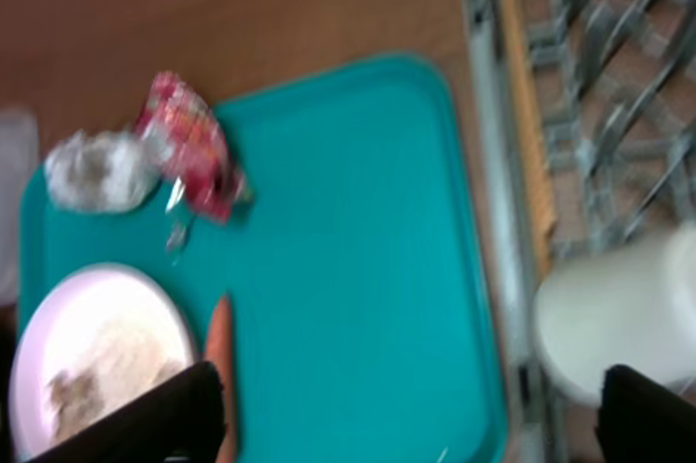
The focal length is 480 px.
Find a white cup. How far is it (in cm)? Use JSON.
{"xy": [665, 305], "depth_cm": 18.4}
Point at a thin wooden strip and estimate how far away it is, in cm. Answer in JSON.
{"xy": [540, 199], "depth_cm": 29.4}
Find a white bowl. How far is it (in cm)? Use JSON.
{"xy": [105, 292], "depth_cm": 40.0}
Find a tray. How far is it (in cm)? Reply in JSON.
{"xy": [347, 269], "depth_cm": 35.2}
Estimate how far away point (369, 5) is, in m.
0.378
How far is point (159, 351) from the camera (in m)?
0.381
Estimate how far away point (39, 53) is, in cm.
48.8
